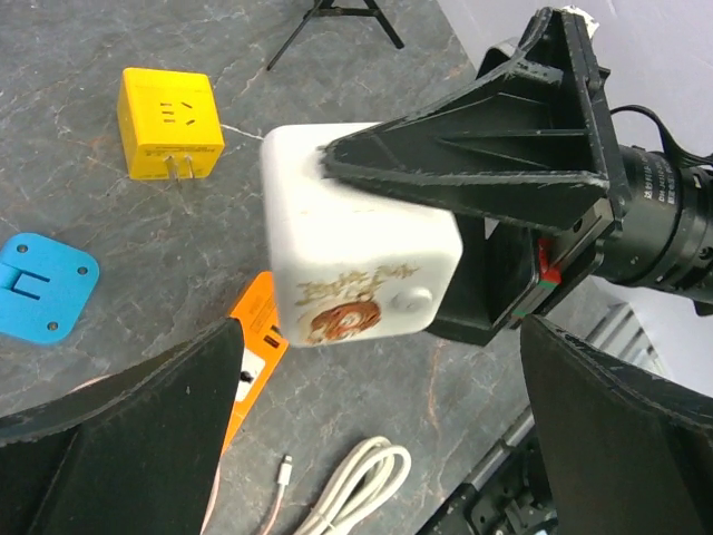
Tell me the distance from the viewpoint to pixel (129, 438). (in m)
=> Approximately 0.087 m.
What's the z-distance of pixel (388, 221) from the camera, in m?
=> Approximately 0.140 m.
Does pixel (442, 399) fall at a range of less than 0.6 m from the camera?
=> Yes.
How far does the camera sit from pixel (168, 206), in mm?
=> Approximately 387 mm.
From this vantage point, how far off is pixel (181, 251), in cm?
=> Approximately 38.2 cm.
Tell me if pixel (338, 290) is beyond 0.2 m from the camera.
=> No.
